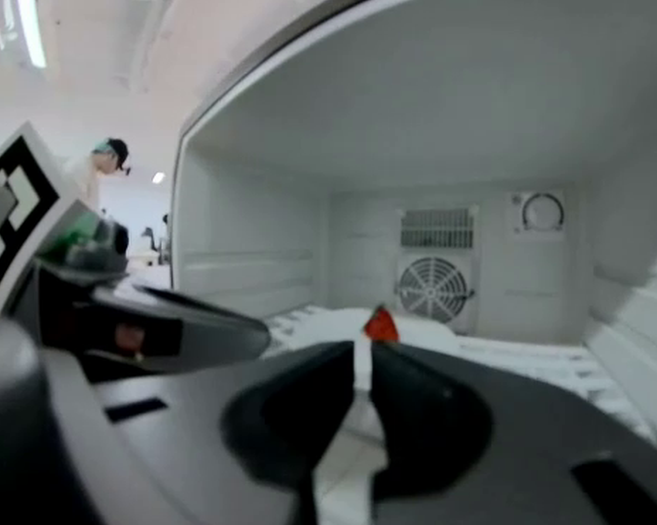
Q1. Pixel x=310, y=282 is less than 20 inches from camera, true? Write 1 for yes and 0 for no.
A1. 1

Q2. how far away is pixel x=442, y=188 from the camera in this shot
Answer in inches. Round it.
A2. Roughly 8 inches.

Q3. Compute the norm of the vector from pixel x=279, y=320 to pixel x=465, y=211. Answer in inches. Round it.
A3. approx 10 inches

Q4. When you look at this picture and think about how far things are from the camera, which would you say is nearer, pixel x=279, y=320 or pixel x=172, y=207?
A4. I'd say pixel x=172, y=207.

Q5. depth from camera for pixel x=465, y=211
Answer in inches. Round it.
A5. It's roughly 8 inches from the lens.

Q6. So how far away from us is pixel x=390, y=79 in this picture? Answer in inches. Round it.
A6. The camera is 3 inches from pixel x=390, y=79.

